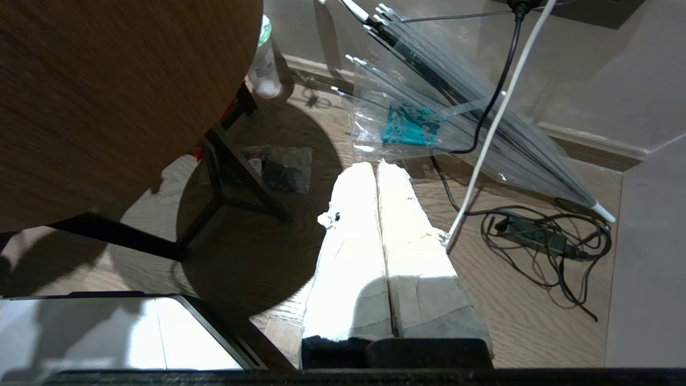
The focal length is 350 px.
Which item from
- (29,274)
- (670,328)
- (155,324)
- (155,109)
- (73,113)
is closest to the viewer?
(73,113)

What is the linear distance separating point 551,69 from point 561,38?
65 millimetres

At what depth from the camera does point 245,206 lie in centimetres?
69.8

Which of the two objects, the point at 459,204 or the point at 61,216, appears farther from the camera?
the point at 459,204

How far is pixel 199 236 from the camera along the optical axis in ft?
2.310

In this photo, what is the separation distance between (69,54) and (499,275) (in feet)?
2.268

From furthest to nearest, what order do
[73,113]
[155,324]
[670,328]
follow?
[670,328], [155,324], [73,113]

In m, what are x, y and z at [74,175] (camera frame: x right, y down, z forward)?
(-0.173, -0.014, 0.222)

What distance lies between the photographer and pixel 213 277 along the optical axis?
68.1 cm

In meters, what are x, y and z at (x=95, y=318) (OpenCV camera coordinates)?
(-0.298, 0.147, 0.416)

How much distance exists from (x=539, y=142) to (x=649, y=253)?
0.272 meters

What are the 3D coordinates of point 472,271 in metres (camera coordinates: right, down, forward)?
(0.252, 0.144, 0.662)

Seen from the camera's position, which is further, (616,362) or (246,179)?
(616,362)

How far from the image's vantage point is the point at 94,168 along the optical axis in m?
0.227

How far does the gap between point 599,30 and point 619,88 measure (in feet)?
0.430

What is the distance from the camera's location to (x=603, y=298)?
2.093 ft

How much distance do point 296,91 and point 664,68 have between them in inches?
25.91

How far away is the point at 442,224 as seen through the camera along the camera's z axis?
69.3 centimetres

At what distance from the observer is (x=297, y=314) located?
657mm

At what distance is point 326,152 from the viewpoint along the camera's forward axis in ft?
2.495

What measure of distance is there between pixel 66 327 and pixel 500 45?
2.294ft

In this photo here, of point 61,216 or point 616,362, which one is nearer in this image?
point 61,216

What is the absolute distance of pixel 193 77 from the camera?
23.6 centimetres
